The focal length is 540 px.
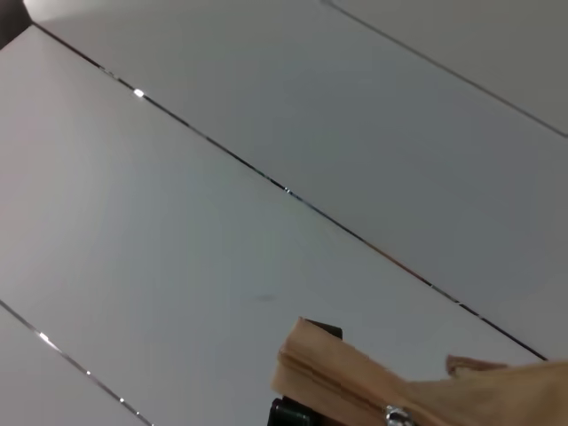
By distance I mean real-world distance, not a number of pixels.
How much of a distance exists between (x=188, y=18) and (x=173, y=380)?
49.4 centimetres

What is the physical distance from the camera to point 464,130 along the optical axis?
549 millimetres

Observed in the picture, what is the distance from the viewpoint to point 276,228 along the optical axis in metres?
0.861

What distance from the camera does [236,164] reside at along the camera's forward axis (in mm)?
898

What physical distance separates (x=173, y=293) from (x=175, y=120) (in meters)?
0.304

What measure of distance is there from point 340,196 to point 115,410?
17.13 inches

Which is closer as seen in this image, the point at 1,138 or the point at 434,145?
the point at 434,145

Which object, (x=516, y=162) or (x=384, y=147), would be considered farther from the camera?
(x=384, y=147)

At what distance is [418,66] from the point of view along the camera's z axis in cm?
52.3

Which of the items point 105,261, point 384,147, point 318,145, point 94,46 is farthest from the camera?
point 94,46

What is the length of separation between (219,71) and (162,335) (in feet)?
1.270

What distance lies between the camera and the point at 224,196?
2.884 feet

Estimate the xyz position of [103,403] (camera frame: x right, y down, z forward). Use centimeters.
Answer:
(-25.7, 26.1, 74.7)

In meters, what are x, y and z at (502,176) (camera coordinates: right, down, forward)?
(0.222, -0.040, 0.564)

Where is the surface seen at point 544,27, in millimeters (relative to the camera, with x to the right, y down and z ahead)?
(194, -143, 413)

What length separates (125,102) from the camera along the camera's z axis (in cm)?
93.9

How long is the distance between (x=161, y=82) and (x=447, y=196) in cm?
49.9

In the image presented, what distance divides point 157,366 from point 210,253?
0.598ft

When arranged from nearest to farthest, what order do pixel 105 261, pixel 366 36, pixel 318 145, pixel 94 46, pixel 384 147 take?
pixel 366 36, pixel 384 147, pixel 318 145, pixel 105 261, pixel 94 46

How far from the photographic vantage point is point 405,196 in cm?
70.1

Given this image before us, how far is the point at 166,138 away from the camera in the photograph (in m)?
0.916

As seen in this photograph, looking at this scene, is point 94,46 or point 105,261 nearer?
point 105,261

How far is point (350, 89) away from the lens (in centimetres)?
61.1
